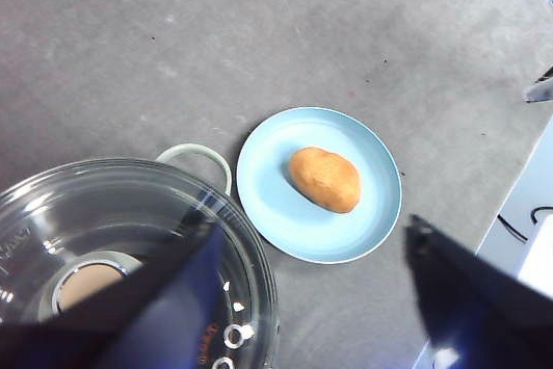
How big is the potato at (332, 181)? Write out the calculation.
Real span ≈ 9.1 cm
Edges: (291, 157), (360, 198)
Span in pixels = sqrt((360 - 291)^2 + (198 - 157)^2) = 80 px
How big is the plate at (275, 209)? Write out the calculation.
Real span ≈ 20.0 cm
Edges: (252, 132), (384, 237)
Span in pixels = sqrt((384 - 252)^2 + (237 - 132)^2) = 169 px
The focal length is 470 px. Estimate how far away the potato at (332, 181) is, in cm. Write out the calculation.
Distance = focal length * real span / span in pixels = 470 * 9.1 / 80 = 53.5 cm
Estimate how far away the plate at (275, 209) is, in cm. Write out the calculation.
Distance = focal length * real span / span in pixels = 470 * 20.0 / 169 = 55.6 cm
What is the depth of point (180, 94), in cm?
59.1
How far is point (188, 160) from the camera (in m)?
0.55
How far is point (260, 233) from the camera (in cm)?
51.1
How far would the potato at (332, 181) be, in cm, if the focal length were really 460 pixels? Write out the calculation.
Distance = focal length * real span / span in pixels = 460 * 9.1 / 80 = 52.3 cm
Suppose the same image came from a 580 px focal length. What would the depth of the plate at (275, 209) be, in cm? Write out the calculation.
Distance = focal length * real span / span in pixels = 580 * 20.0 / 169 = 68.6 cm
